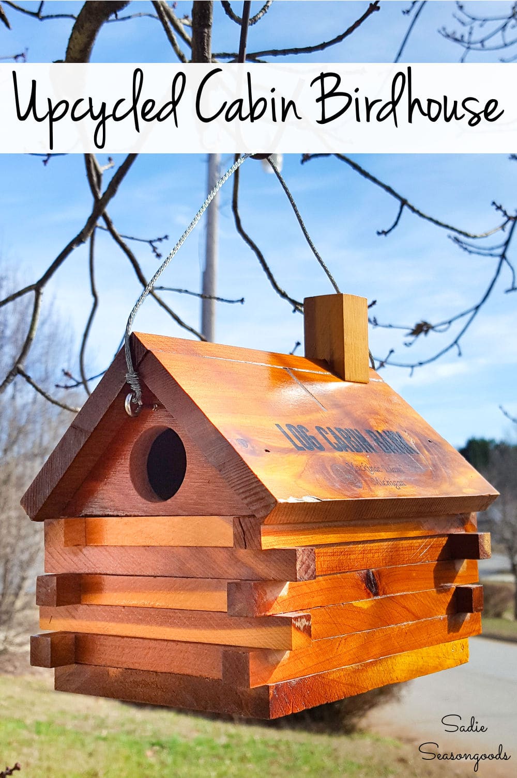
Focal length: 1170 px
> In the actual world, the braided wire hanger at [131, 371] is how far from the dark entry hole at [167, 464]?
8 cm
> So how far away from us is the dark entry hole at [167, 464] in this picture?
63 cm
> Checking: how far is the braided wire hanger at [131, 371] from my camera right now?
57 cm
> If I'm looking through this camera, how far away is the spot at [368, 619]?
60 cm
> What's the distance to the spot at [132, 434] from the camera position?
59 cm
> Checking: how far is the spot at [298, 635] from my camera right now?
53 cm
